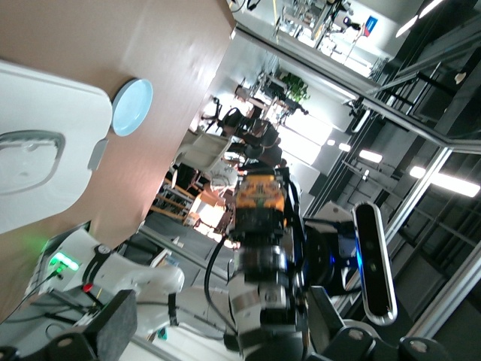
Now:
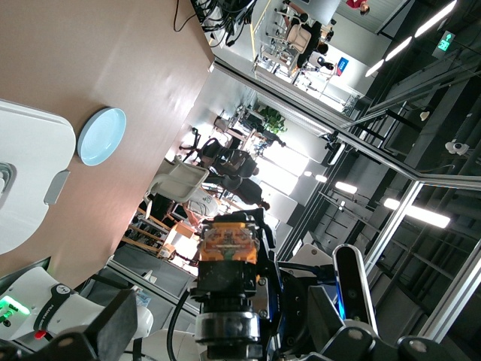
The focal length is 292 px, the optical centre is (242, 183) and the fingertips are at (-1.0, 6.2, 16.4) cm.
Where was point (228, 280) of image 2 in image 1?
[261, 223]
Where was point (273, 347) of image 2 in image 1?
[297, 283]
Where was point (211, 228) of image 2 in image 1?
[245, 181]
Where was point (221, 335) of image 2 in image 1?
[255, 265]
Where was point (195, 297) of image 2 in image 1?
[233, 237]
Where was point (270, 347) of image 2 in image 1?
[295, 281]
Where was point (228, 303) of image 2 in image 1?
[261, 241]
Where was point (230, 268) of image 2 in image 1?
[262, 213]
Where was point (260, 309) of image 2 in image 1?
[287, 254]
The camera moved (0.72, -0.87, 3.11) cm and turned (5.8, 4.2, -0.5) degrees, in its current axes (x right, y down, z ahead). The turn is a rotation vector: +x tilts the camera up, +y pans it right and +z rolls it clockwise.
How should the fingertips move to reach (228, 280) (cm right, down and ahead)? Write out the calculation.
In image 1: (261, 223)
Lens distortion: small
With the camera's turn undone = (261, 223) rotated by (-5.8, -4.2, 0.5) degrees = (239, 254)
Shift in y = 254 - 280 = -26 px
Pixels from centre = 254 - 183 = 71 px
Depth = (focal length * move down - pixels from centre * move ahead) / shift = (292 * (-0.87) - 71 * 3.11) / (-26) = (-254.04 - 220.81) / (-26) = -474.85 / (-26) = 18.3 cm
Right of the camera = (x - centre x) * depth / focal length = (228 - 242) * 18.3 / 292 = -0.9 cm
Down from the camera = (y - centre y) * depth / focal length = (280 - 183) * 18.3 / 292 = 6.1 cm
Offset = (right, down, depth) - fingertips = (-0.9, 6.1, 18.3) - (-1.0, 6.2, 16.4) = (0.1, -0.1, 1.9) cm
Is that point where the fingertips would close? no
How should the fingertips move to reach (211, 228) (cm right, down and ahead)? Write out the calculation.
In image 1: (245, 181)
Lens distortion: small
With the camera's turn undone = (245, 181) rotated by (-5.8, -4.2, 0.5) degrees = (223, 211)
Shift in y = 211 - 228 = -17 px
Pixels from centre = 211 - 183 = 28 px
Depth = (focal length * move down - pixels from centre * move ahead) / shift = (292 * (-0.87) - 28 * 3.11) / (-17) = (-254.04 - 87.08) / (-17) = -341.12 / (-17) = 20.1 cm
Right of the camera = (x - centre x) * depth / focal length = (211 - 242) * 20.1 / 292 = -2.1 cm
Down from the camera = (y - centre y) * depth / focal length = (228 - 183) * 20.1 / 292 = 3.1 cm
Offset = (right, down, depth) - fingertips = (-2.1, 3.1, 20.1) - (-1.0, 6.2, 16.4) = (-1.1, -3.1, 3.7) cm
Is that point where the fingertips would close? no
